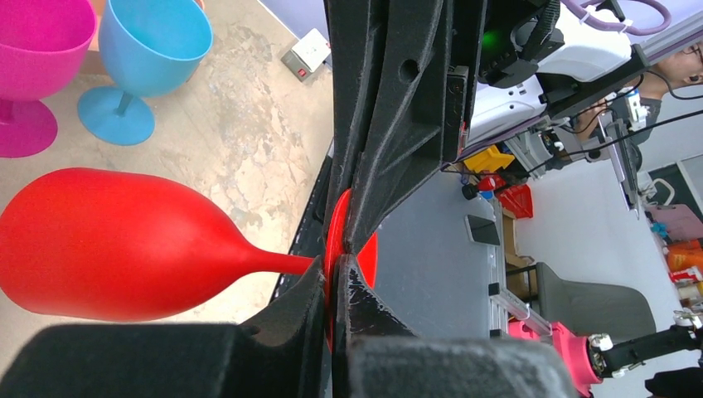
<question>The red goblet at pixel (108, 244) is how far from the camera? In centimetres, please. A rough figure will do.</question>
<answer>Roughly 14 cm from the viewpoint.</answer>
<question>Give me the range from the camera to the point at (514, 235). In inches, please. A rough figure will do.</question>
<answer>The camera is 118 in from the point at (514, 235).</answer>
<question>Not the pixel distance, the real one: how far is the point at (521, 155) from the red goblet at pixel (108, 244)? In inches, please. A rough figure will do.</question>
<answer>55 in or so.</answer>
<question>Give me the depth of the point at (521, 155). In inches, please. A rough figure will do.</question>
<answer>53 in or so.</answer>
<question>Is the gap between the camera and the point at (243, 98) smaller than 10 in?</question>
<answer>no</answer>
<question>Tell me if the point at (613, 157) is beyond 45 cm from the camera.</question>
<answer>yes</answer>
